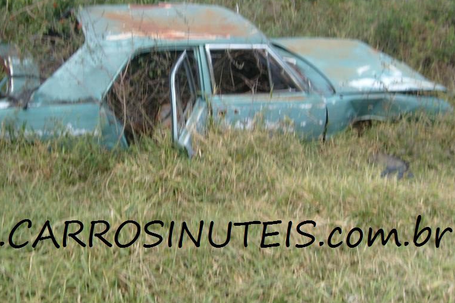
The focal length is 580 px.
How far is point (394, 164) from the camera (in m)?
4.25
